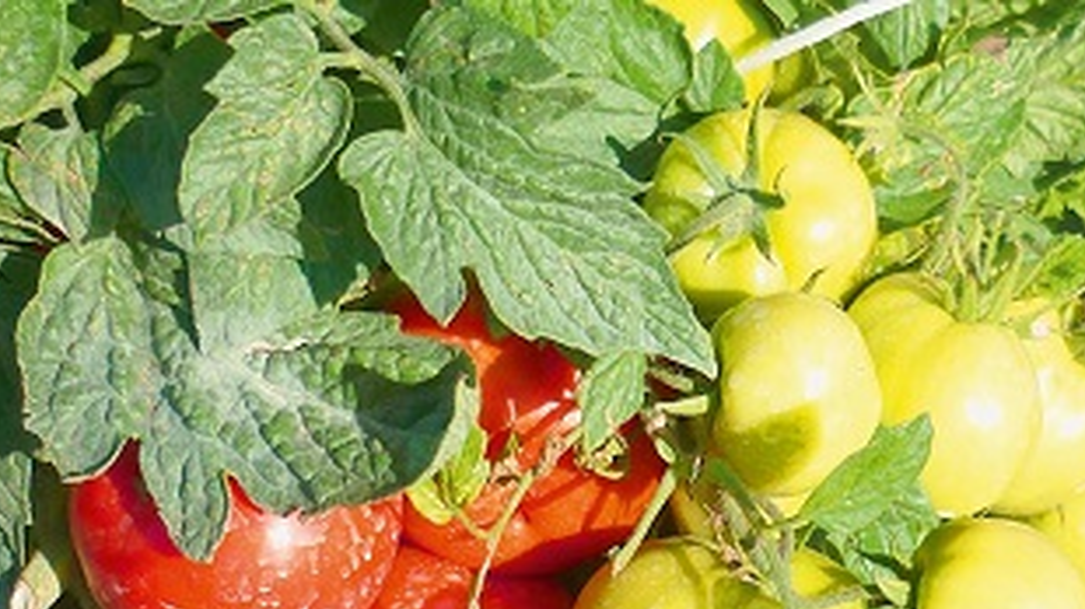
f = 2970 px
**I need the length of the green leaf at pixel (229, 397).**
9.7 cm

